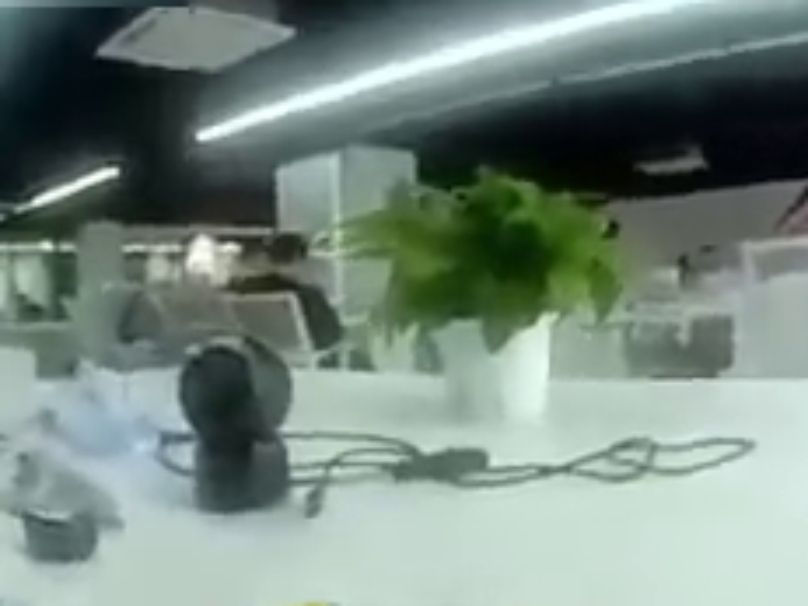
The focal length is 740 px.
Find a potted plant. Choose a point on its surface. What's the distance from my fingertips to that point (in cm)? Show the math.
Where the fingertips would meet: at (508, 566), depth ≈ 12.8 cm
Potted plant: at (494, 257), depth ≈ 86.0 cm
Ahead = object depth − fingertip depth = 86.0 − 12.8 = 73.2 cm
Right of the fingertips ≈ 4.4 cm
Down from the fingertips ≈ -6.2 cm
Straight-line distance = √(ahead² + right² + down²) = √(73.2² + 4.4² + (-6.2)²) = 73.6 cm
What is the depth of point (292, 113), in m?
4.725
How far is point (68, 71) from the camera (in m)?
4.126
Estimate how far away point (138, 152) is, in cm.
505.0
